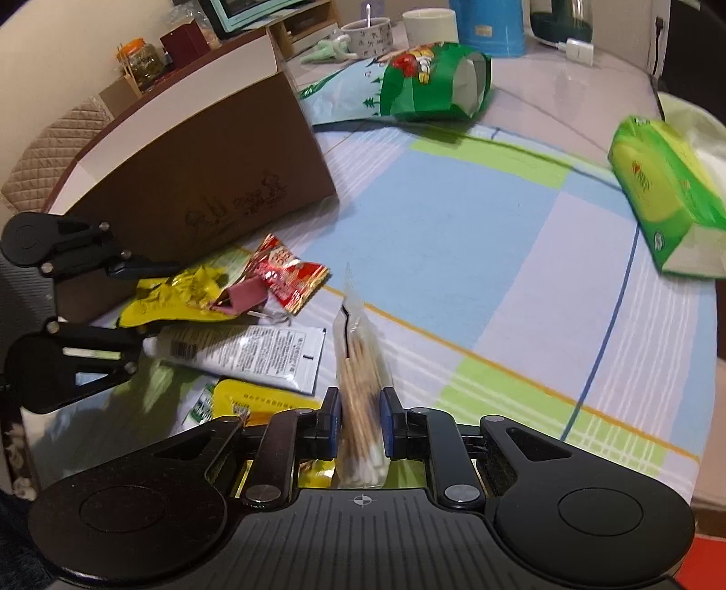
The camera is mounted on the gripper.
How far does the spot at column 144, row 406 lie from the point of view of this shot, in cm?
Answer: roughly 22.3 centimeters
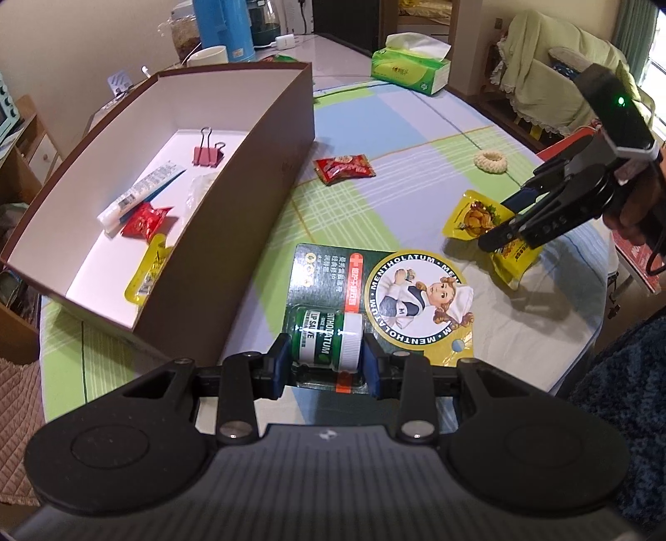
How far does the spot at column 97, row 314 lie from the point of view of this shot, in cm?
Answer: roughly 15.2 centimeters
